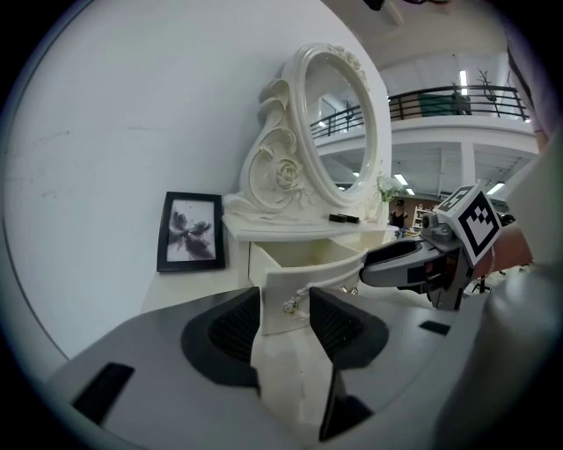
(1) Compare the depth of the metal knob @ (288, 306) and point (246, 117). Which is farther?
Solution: point (246, 117)
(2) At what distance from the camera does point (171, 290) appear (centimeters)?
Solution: 15.3 cm
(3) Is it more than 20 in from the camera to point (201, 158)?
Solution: no
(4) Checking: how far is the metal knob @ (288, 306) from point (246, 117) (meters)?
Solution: 0.369 m
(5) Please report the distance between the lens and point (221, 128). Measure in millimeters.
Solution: 238 mm
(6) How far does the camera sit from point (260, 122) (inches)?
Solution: 10.9 in
